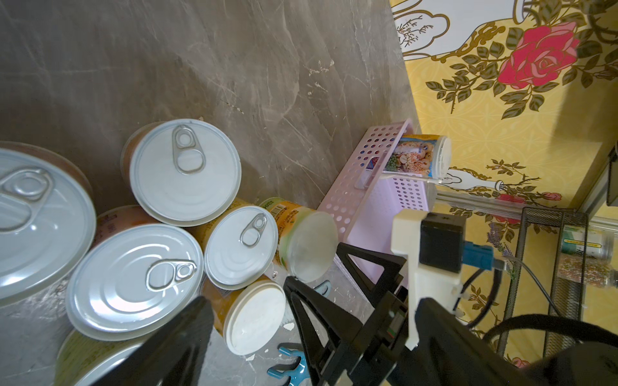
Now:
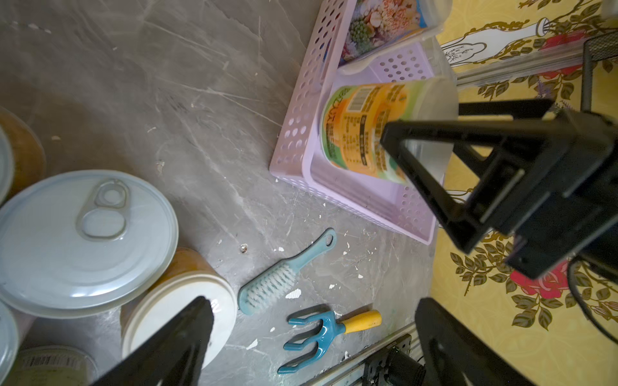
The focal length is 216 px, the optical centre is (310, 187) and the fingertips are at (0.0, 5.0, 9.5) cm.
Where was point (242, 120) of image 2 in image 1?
[305, 184]
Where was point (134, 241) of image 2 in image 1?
[257, 249]
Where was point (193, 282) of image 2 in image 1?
[272, 288]
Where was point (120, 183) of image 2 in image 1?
[264, 217]
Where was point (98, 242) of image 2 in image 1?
[244, 247]
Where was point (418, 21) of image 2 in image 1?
[428, 172]
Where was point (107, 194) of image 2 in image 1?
[258, 221]
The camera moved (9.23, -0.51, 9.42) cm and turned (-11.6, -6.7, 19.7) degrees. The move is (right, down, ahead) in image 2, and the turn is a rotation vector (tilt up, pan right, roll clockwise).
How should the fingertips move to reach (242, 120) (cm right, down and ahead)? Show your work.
Same point in image 1: (305, 184)
Lens distortion: small
Without the rotation = (305, 184) rotated by (11.6, 6.7, -19.7) degrees = (322, 138)
Parallax in x = 322 - 242 = 80 px
Pixels from centre = 322 - 310 = 12 px
Depth = (focal length * move right - pixels from centre * move ahead) / parallax = (216 * 9.23 - 12 * 9.42) / 80 = (1993.68 - 113.04) / 80 = 1880.64 / 80 = 23.5 cm
Right of the camera ~ -7.4 cm
Down from the camera ~ -6.9 cm
Offset = (right, down, depth) - fingertips = (-7.4, -6.9, 23.5) - (0.0, 5.0, 9.5) = (-7.4, -11.9, 14.0) cm
Between the fingers? no
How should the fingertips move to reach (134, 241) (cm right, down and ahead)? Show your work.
Same point in image 1: (257, 249)
Lens distortion: small
Without the rotation = (257, 249) rotated by (11.6, 6.7, -19.7) degrees = (300, 213)
Parallax in x = 300 - 134 = 166 px
Pixels from centre = 300 - 310 = -10 px
Depth = (focal length * move right - pixels from centre * move ahead) / parallax = (216 * 9.23 - (-10) * 9.42) / 166 = (1993.68 - (-94.2)) / 166 = 2087.88 / 166 = 12.6 cm
Right of the camera = (x - centre x) * depth / focal length = (134 - 310) * 12.6 / 216 = -10.3 cm
Down from the camera = (y - centre y) * depth / focal length = (241 - 187) * 12.6 / 216 = 3.1 cm
Offset = (right, down, depth) - fingertips = (-10.3, 3.1, 12.6) - (0.0, 5.0, 9.5) = (-10.3, -1.9, 3.1) cm
Between the fingers? no
